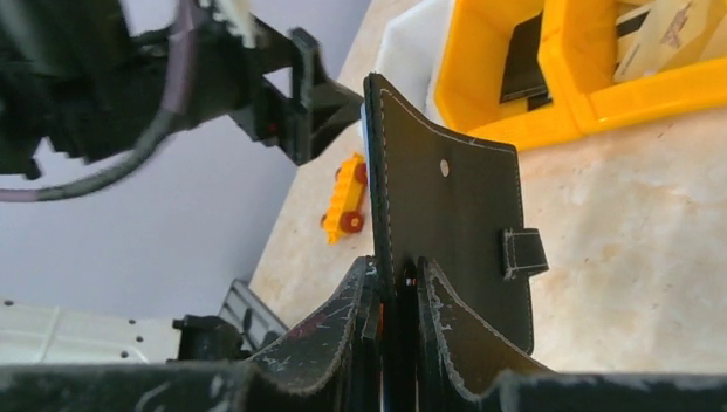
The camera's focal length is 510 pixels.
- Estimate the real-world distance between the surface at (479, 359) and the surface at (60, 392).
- 2.2 inches.
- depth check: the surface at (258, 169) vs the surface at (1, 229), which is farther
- The surface at (258, 169).
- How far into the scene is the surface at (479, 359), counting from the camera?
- 3.0 inches.
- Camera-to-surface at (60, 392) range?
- 1.4 inches.
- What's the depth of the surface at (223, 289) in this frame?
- 34.5 inches.
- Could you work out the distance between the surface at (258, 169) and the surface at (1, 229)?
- 13.9 inches.
